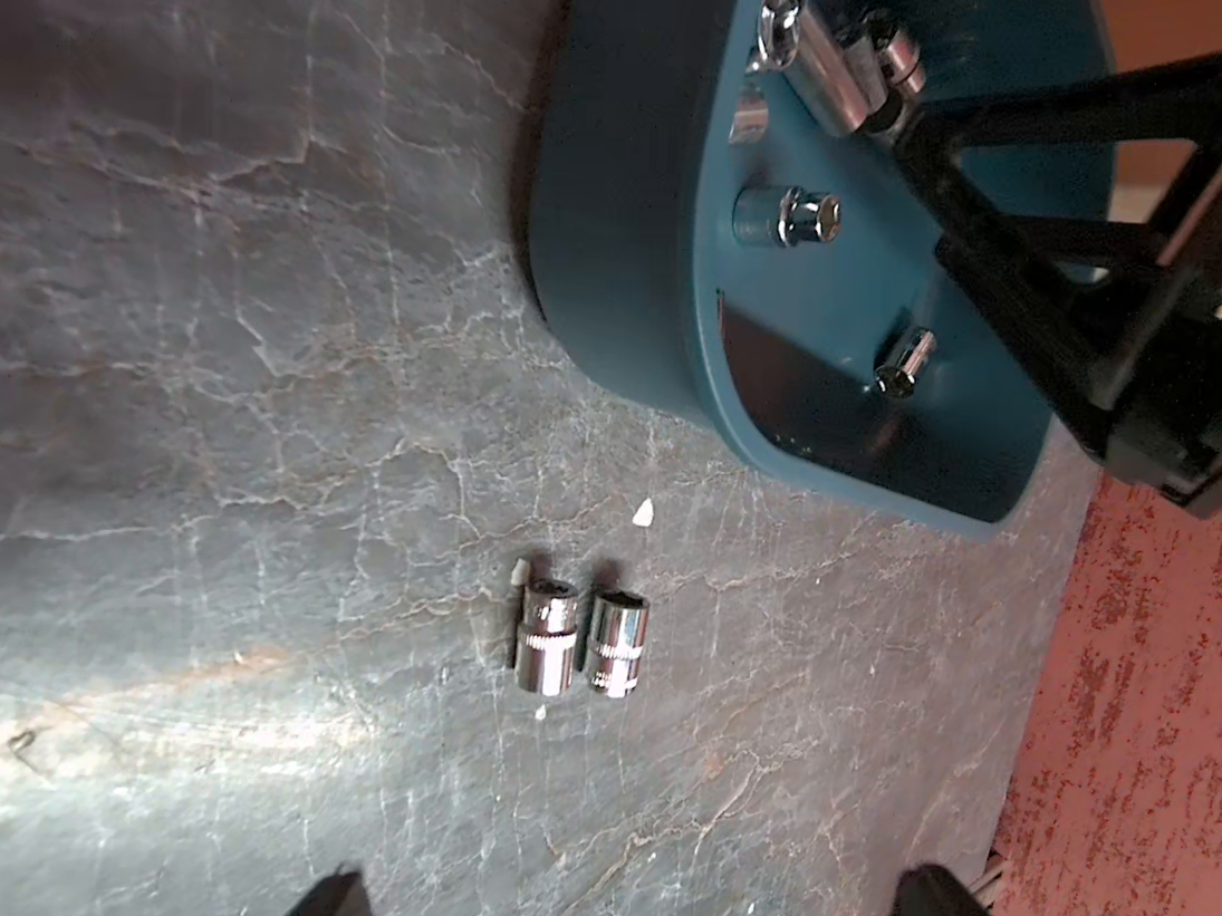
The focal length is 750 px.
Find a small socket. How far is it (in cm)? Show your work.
Pixel: (622, 613)
Edge pixels: (608, 696), (623, 591)
Apparent size = √((623 - 608)² + (696 - 591)²) = 106 px
True size ≈ 2.9 cm
Depth = focal length · true size / apparent size = 750 · 2.9 / 106 = 20.5 cm
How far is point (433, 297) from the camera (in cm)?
16.6
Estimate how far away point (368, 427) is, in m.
0.161
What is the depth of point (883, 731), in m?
0.428
